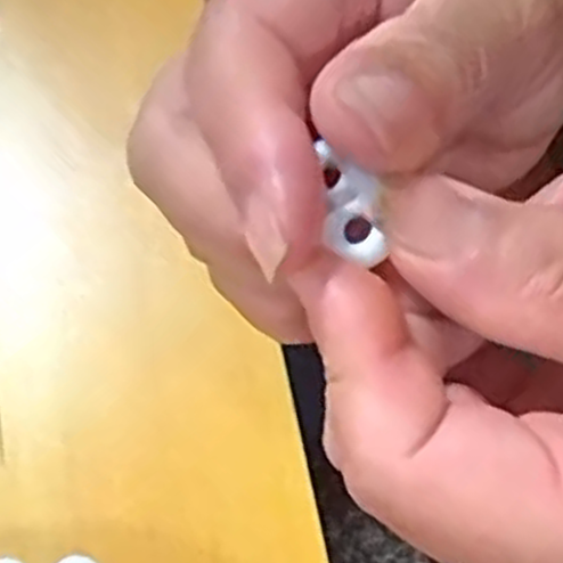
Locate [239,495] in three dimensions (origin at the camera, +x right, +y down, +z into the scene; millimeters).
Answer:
(-10, 55, 228)

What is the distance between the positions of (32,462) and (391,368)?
135mm

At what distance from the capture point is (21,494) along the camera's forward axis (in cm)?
23.1

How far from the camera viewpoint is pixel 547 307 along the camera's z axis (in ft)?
0.435

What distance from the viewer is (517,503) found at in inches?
4.83

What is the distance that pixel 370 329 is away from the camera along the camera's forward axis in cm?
13.4

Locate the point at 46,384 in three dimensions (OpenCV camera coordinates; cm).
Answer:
(-6.3, 2.8, 24.6)

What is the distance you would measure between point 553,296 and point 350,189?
0.036 metres

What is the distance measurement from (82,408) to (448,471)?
141 millimetres

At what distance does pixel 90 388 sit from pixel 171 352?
0.078 feet

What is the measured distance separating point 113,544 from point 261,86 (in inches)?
5.14

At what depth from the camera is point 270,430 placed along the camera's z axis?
23.6 centimetres

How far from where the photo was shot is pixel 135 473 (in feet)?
0.761

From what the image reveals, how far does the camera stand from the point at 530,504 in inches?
4.82

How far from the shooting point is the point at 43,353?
250mm

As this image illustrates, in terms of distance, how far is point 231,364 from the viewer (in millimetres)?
246

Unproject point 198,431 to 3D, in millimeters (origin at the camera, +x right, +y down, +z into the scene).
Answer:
(-22, 40, 238)
